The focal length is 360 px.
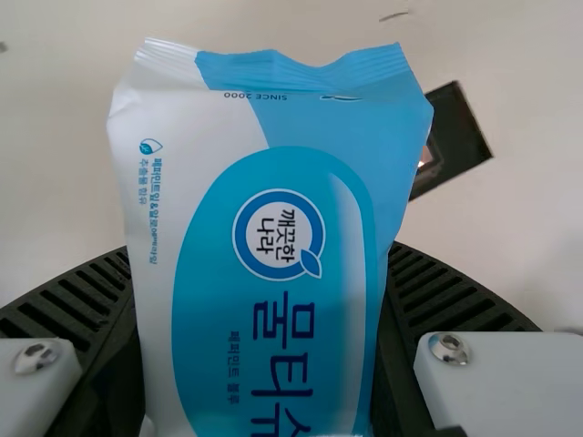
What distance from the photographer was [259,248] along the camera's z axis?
0.08m

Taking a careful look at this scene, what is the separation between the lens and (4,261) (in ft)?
0.75

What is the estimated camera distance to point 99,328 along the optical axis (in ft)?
0.26

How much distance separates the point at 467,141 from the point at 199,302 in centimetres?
22.5

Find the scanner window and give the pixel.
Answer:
[455, 137]

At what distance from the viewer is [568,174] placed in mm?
246

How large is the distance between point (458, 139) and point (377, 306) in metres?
0.20

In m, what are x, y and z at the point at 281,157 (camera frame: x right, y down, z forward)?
(-0.002, -0.012, 0.080)

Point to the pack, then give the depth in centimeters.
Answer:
(273, 200), 8.0 centimeters

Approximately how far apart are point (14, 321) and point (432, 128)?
0.24 meters

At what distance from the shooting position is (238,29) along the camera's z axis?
9.12 inches

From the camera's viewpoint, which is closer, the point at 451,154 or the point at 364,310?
the point at 364,310

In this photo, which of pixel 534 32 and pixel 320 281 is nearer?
pixel 320 281

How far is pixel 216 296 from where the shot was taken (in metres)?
0.08

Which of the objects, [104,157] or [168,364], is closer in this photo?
[168,364]

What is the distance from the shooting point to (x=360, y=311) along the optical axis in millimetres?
82

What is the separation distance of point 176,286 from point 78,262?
0.621ft

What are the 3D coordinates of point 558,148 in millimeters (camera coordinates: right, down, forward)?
(186, -45, 244)

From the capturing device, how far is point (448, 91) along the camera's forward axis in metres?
0.24
